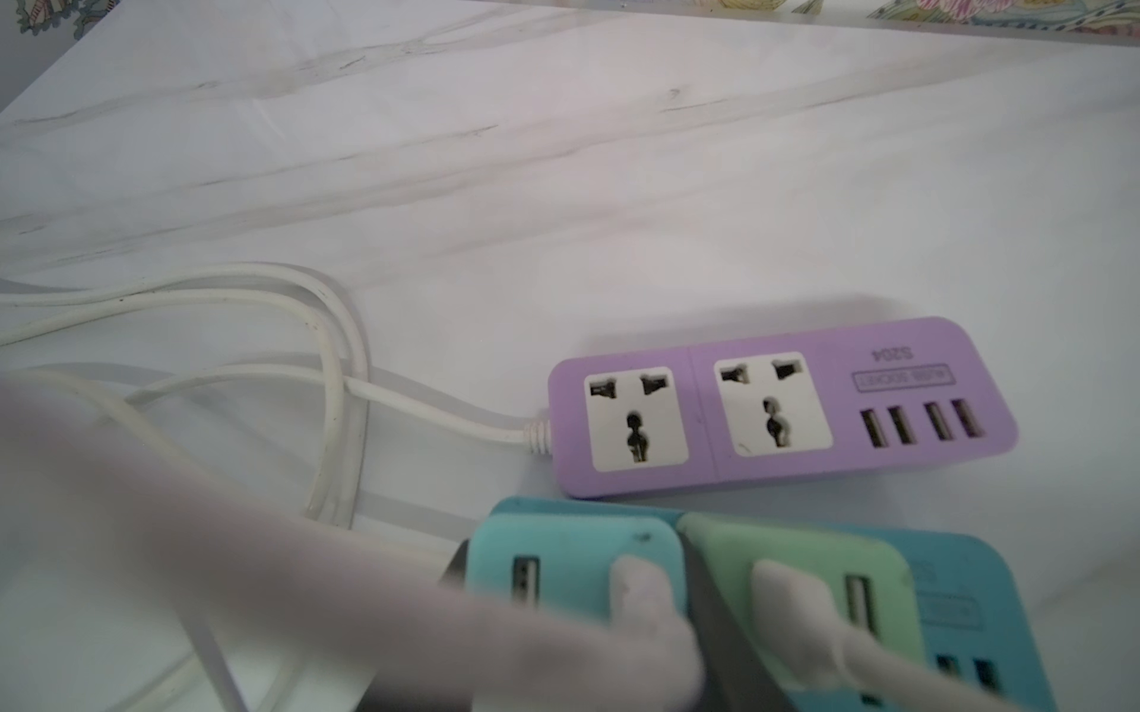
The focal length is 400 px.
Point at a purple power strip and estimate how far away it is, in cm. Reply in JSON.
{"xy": [876, 396], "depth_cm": 14.0}
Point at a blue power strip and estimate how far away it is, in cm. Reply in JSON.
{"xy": [975, 626], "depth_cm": 11.2}
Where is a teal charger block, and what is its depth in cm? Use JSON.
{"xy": [576, 544], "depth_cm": 7.6}
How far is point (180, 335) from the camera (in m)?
0.21
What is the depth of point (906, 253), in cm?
19.5
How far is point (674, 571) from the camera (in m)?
0.07
